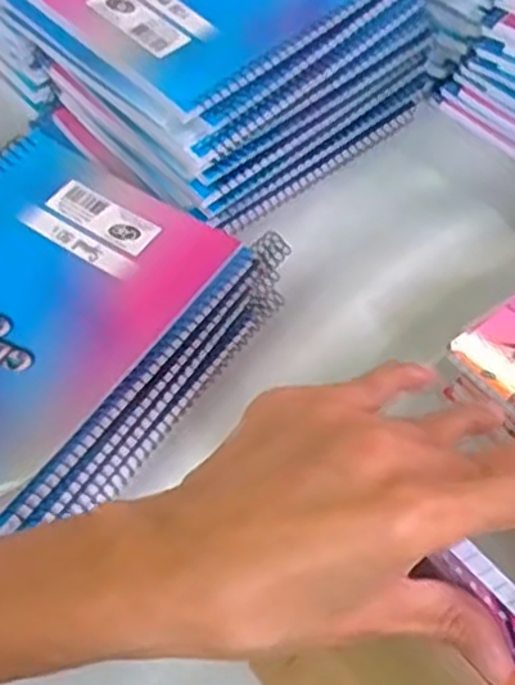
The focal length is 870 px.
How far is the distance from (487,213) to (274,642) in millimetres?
390

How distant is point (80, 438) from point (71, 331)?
6.2cm

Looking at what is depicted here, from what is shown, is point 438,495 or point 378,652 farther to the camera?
point 378,652

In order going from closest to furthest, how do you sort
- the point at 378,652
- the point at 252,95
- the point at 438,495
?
1. the point at 438,495
2. the point at 378,652
3. the point at 252,95

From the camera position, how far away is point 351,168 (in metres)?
0.587

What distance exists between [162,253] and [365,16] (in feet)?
0.641

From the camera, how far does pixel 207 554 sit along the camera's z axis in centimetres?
24.4

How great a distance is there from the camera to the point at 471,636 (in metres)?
0.267

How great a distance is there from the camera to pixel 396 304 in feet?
1.724

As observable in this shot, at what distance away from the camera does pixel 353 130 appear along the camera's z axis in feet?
1.904

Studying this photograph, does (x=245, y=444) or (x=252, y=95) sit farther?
(x=252, y=95)

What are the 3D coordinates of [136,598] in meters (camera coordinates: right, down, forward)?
(-0.034, 0.073, 0.243)

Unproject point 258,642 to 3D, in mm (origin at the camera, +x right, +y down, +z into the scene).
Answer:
(0, 86, 242)

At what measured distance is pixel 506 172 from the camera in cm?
58.2

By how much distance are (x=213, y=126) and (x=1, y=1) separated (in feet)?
0.545

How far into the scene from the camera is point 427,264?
21.44 inches

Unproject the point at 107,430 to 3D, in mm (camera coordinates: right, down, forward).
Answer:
(-73, 43, 419)

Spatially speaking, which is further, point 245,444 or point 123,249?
point 123,249

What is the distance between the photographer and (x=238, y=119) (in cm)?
49.3

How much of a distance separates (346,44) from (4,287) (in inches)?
9.68

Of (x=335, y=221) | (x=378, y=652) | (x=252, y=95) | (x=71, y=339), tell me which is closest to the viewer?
(x=378, y=652)

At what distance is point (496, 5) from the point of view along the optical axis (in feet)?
1.852

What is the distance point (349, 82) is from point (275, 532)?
0.380 m
